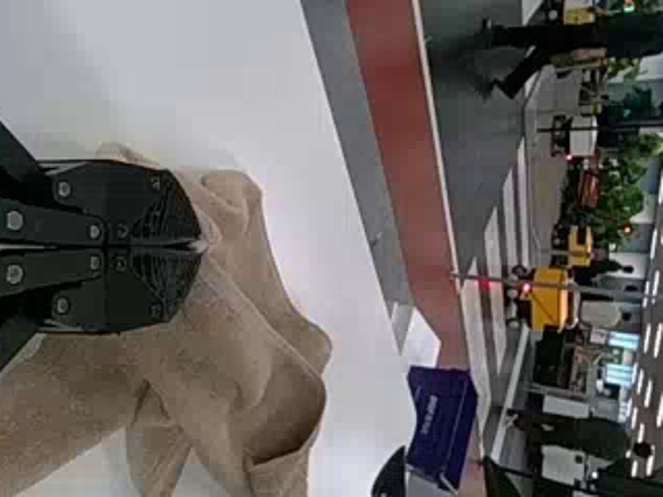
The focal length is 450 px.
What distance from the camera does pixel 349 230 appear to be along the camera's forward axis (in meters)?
0.614

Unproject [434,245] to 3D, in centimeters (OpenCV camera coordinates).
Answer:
(75.6, -2.3, 327.3)

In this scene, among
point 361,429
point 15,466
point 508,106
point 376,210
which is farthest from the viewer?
point 508,106

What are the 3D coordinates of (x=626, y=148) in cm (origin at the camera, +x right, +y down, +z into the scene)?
(540.7, -184.2, 792.1)

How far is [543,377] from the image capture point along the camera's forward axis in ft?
26.658

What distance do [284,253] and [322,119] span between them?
0.565 ft

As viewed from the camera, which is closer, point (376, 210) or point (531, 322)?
point (376, 210)

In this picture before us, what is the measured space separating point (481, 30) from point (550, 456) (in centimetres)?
707.7

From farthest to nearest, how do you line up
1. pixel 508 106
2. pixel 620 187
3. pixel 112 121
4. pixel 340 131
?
pixel 620 187 → pixel 508 106 → pixel 340 131 → pixel 112 121

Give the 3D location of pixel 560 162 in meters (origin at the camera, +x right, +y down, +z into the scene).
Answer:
(4.450, -1.673, 8.492)

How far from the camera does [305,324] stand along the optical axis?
0.485 metres

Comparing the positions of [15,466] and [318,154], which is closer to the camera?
[15,466]

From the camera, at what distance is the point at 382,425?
2.464 feet

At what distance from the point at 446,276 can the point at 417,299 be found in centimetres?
61.4

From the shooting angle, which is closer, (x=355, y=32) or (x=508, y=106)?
(x=355, y=32)

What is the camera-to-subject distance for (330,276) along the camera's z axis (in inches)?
22.87

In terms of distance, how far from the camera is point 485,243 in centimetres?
458.4

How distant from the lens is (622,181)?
26.508 ft

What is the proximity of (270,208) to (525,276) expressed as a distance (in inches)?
233.77

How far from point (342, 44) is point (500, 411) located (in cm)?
554.2

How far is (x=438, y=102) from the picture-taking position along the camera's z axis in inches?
124.67

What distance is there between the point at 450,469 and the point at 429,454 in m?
0.155

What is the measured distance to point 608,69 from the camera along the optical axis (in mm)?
7353
